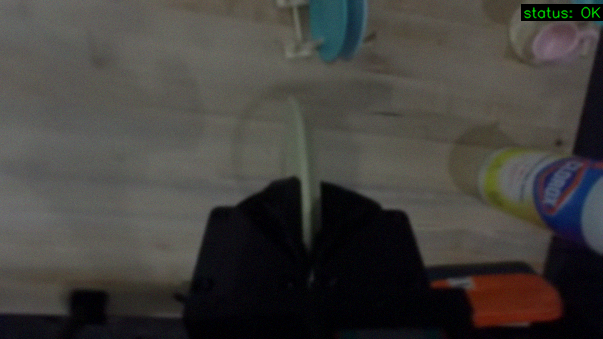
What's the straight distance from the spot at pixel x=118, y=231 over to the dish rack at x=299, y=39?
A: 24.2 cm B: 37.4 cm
B
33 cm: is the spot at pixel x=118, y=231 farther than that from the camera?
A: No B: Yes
B
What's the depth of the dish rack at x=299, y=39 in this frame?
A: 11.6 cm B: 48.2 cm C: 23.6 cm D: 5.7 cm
B
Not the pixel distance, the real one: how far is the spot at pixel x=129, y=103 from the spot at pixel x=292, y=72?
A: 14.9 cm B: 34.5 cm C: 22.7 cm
C
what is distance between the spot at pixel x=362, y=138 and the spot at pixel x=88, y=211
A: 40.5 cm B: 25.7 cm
A
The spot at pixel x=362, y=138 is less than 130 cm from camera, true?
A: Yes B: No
A
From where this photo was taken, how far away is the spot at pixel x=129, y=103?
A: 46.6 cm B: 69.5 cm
A
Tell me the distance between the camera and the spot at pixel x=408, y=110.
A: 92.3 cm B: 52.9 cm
B
